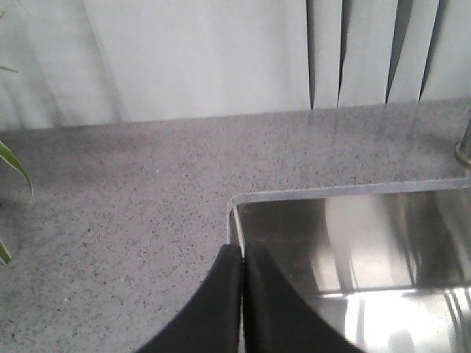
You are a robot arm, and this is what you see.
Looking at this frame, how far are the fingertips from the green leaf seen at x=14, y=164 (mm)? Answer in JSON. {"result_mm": 337}
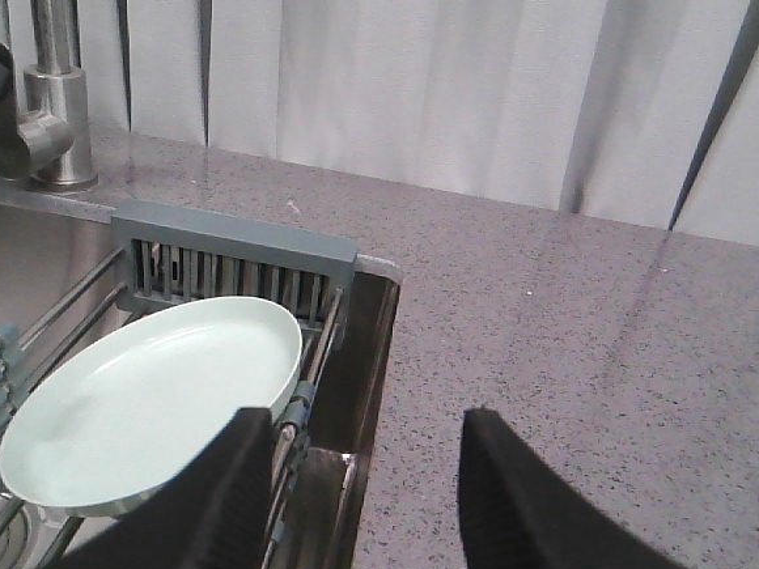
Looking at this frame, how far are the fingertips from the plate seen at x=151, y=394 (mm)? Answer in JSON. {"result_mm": 335}
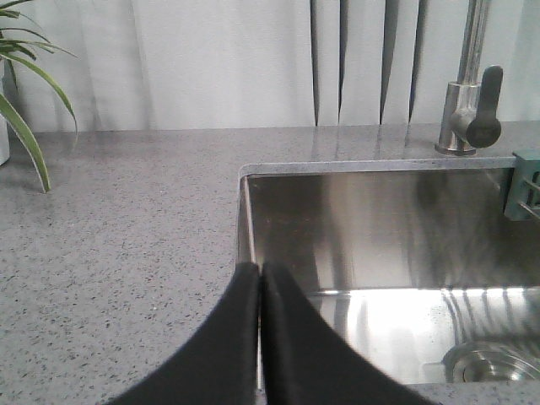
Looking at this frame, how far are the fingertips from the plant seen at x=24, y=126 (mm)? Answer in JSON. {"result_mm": 432}
